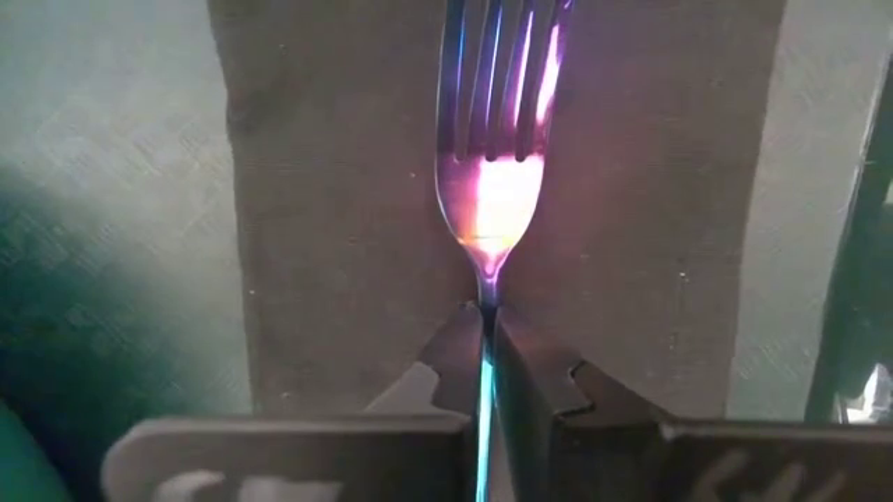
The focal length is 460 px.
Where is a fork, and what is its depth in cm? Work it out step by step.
Pixel: (489, 175)
Edge pixels: (437, 143), (543, 162)
Size in pixels = sqrt((543 - 437)^2 + (162 - 143)^2) = 108 px
Actual size ≈ 2.3 cm
Distance = focal length * actual size / size in pixels = 460 * 2.3 / 108 = 9.8 cm
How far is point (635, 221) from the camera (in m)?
0.103
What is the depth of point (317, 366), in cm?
11.2
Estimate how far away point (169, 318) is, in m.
0.114
